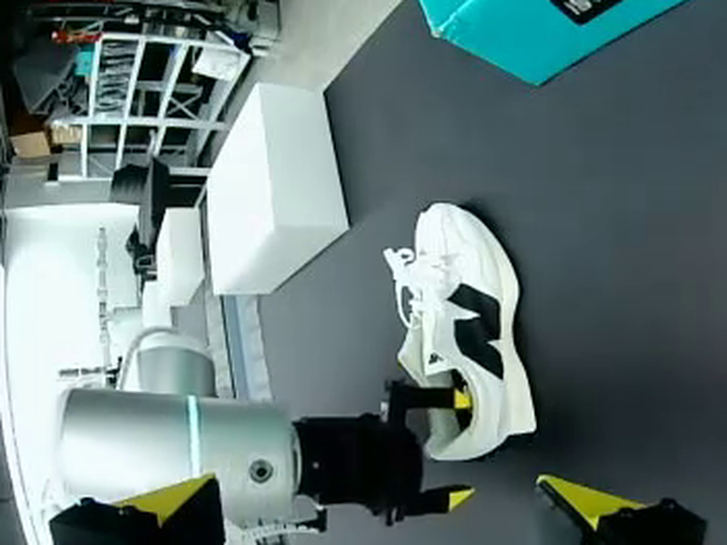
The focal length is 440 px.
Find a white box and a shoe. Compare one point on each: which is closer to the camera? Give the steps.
White box: at (276, 210), depth ≈ 64.7 cm
Shoe: at (456, 282), depth ≈ 45.5 cm
Depths: 45.5 < 64.7
Closer to the camera: shoe
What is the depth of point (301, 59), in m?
2.478
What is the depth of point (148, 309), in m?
2.530
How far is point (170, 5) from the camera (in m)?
2.408
